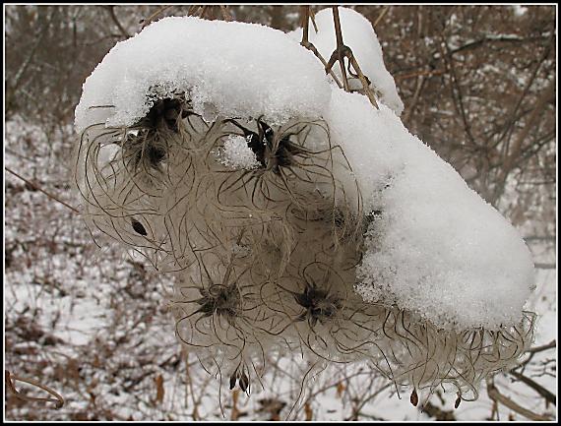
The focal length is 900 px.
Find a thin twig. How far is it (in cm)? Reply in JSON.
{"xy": [351, 61], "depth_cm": 24.1}
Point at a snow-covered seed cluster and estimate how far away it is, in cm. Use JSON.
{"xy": [283, 227], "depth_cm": 20.6}
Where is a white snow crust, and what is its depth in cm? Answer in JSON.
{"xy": [382, 157], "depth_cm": 21.1}
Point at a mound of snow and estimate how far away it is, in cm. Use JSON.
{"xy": [205, 74], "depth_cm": 19.4}
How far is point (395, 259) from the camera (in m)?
0.208
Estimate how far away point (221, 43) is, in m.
0.201
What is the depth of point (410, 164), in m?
0.215
